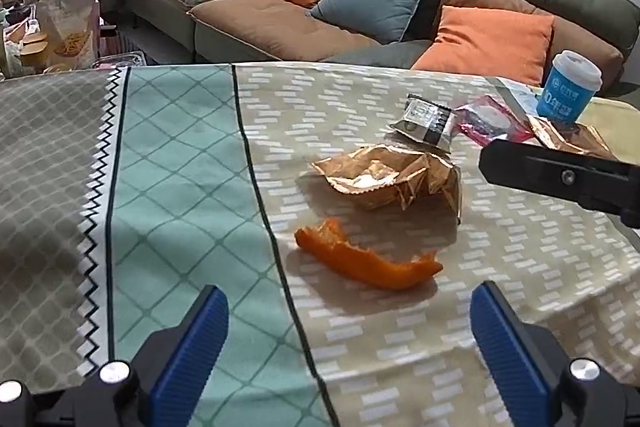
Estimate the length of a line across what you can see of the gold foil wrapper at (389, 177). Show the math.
Real size ≈ 8.9 cm
Edges: (311, 166), (460, 188)
Apparent size = sqrt((460 - 311)^2 + (188 - 166)^2) = 151 px
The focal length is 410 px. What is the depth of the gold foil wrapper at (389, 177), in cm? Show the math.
Distance from the camera = focal length * real size / apparent size = 410 * 8.9 / 151 = 24.2 cm
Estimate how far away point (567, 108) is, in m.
0.39
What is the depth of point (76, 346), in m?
0.13
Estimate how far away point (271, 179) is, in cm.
23.6
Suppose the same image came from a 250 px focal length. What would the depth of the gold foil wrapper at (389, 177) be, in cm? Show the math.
Distance from the camera = focal length * real size / apparent size = 250 * 8.9 / 151 = 14.7 cm
